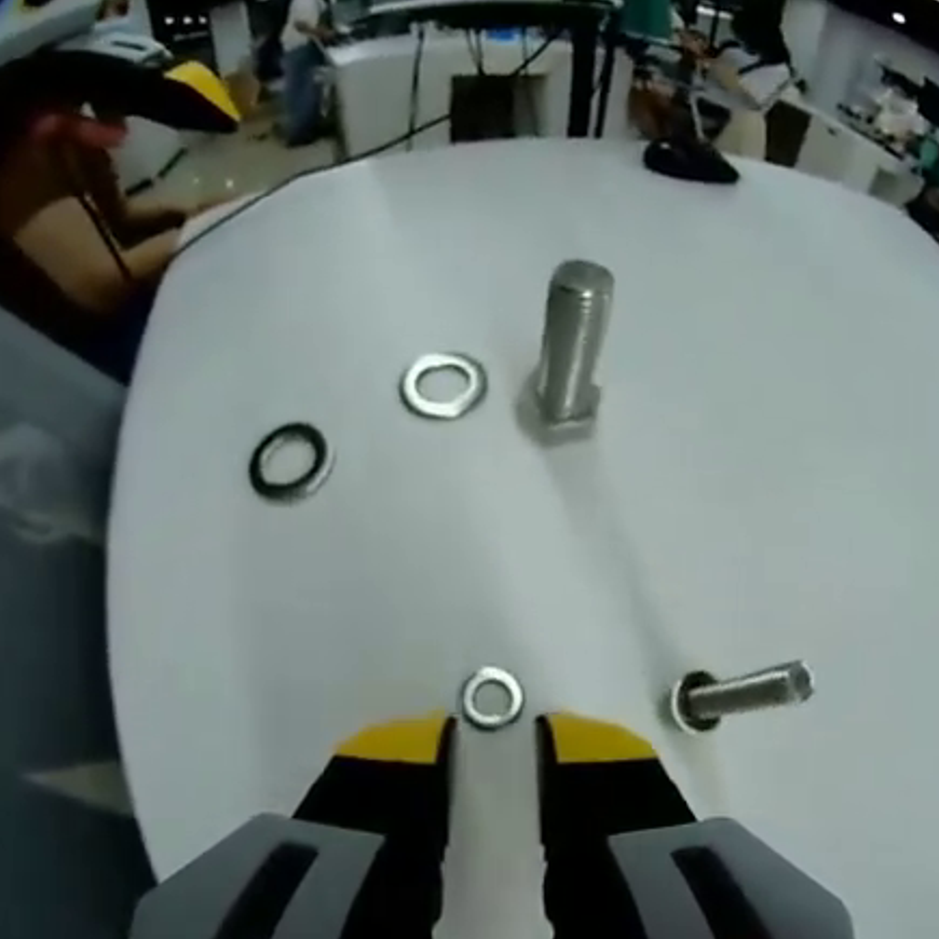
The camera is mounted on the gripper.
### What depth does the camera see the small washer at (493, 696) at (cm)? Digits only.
13.0

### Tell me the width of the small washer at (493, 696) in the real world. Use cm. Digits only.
1.9

